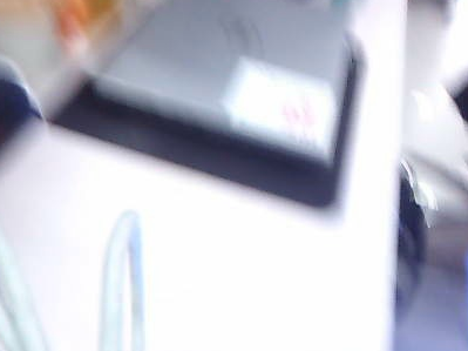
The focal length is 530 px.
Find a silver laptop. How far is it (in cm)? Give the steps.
Pixel: (229, 60)
Edge pixels: (136, 31), (344, 91)
Span in the image = sqrt((344 - 136)^2 + (91 - 31)^2) = 216 px
Actual span ≈ 22.1 cm
Depth = focal length * actual span / span in the image = 530 * 22.1 / 216 = 54.2 cm
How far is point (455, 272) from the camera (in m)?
1.303
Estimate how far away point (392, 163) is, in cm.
48.9
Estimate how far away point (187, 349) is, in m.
0.335
